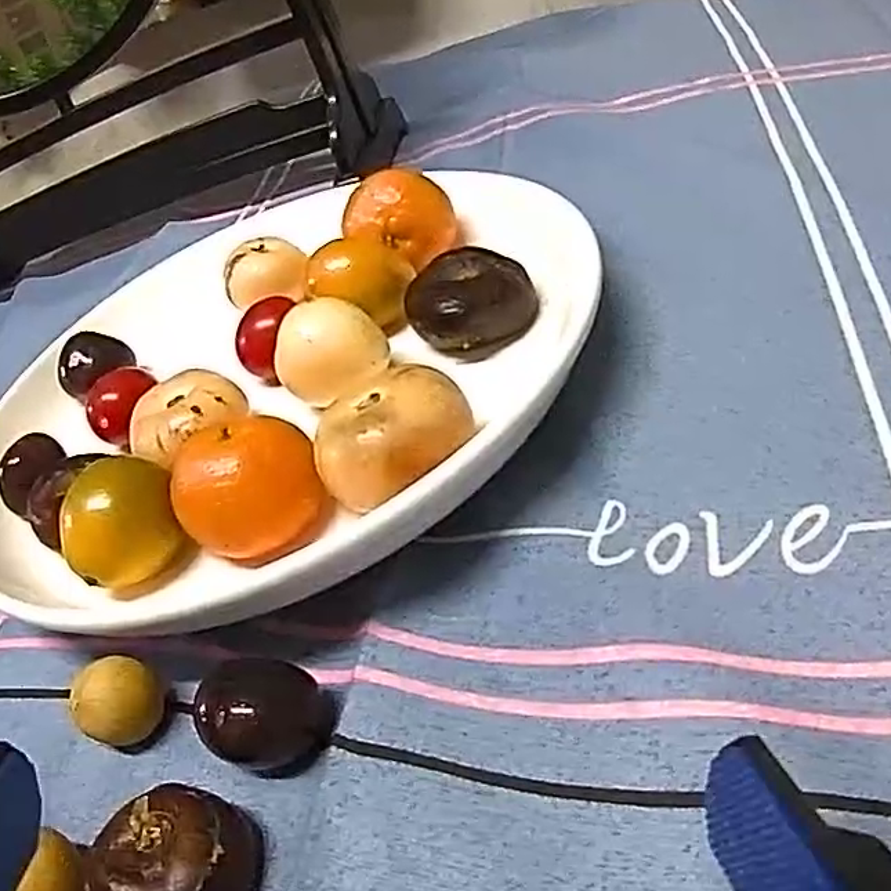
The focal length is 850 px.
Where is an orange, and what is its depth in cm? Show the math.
Position in the image: (247, 492)
Edges: (174, 514), (314, 469)
Apparent span = √((314 − 174)² + (514 − 469)²) = 147 px
Actual span ≈ 4.3 cm
Distance = focal length × actual span ÷ apparent span = 850 × 4.3 ÷ 147 = 24.9 cm
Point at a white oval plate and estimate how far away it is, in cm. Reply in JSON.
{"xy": [170, 311], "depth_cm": 38.2}
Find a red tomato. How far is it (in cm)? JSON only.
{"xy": [254, 336], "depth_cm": 30.8}
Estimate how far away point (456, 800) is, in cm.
17.6
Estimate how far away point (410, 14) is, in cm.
96.2
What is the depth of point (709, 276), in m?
0.26
